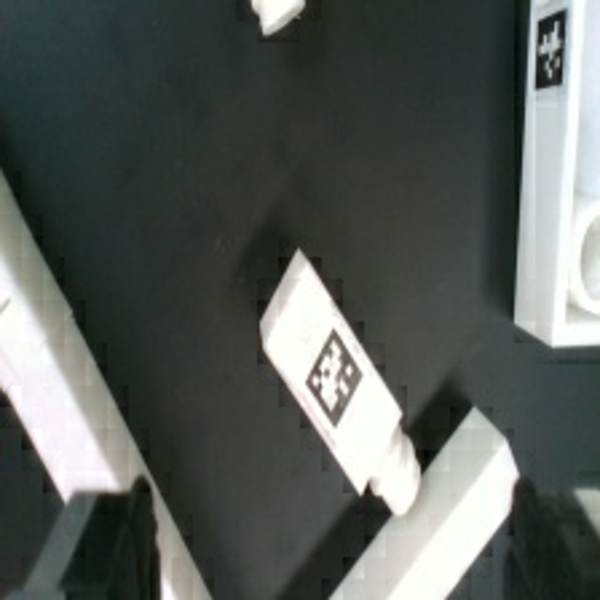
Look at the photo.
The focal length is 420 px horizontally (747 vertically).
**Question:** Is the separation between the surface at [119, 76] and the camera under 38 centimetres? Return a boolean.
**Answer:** true

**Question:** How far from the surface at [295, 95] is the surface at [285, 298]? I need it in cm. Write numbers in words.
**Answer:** six centimetres

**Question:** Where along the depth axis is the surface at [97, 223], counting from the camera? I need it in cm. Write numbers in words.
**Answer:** twenty centimetres

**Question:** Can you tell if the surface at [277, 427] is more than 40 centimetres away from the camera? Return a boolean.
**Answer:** false

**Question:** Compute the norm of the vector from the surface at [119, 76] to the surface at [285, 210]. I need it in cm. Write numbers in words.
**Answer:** eight centimetres

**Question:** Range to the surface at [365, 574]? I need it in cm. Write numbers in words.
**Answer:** twenty-three centimetres

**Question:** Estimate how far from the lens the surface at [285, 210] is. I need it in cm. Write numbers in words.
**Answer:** twenty-one centimetres

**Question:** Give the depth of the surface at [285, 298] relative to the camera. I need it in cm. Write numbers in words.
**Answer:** nineteen centimetres

